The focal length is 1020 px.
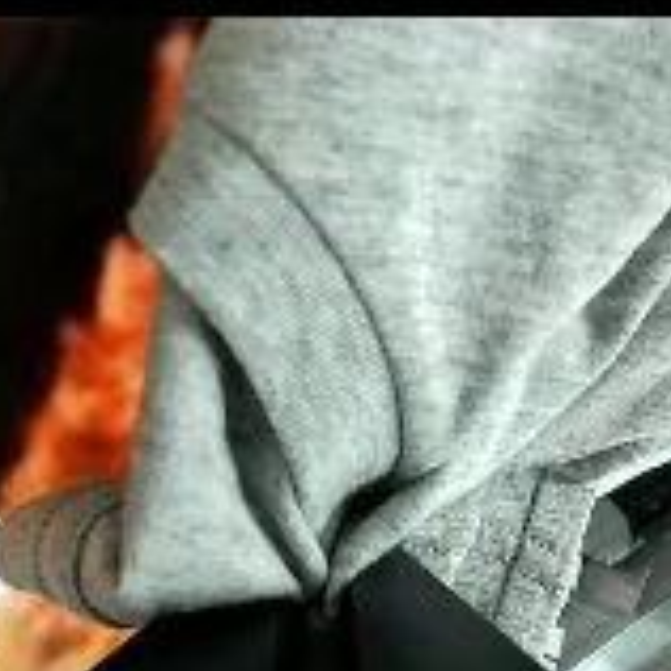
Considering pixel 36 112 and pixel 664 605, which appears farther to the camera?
pixel 664 605

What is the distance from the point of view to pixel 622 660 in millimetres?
406

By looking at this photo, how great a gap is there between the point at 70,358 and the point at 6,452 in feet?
0.051

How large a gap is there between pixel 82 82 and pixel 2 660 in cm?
8.9

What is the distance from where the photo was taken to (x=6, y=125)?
0.117 m

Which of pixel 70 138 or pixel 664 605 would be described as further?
pixel 664 605

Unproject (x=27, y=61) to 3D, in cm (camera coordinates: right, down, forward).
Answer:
(-3.4, -3.1, 11.5)

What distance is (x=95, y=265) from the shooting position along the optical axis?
0.134 metres

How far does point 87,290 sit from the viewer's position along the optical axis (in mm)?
134

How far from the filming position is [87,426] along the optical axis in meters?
0.145

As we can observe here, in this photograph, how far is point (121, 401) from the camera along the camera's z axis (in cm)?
14.7

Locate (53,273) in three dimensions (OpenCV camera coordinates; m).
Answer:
(-0.036, -0.008, 0.130)

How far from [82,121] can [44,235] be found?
15 mm

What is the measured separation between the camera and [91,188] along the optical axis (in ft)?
0.420

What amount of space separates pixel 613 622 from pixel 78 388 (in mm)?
301

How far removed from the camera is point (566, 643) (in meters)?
0.365

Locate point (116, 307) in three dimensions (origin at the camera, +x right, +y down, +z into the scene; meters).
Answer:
(-0.030, -0.004, 0.139)

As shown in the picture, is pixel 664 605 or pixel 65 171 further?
pixel 664 605

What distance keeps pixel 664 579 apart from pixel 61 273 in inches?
13.66

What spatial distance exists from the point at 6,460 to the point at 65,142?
0.147 feet

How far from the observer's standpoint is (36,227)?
125 mm
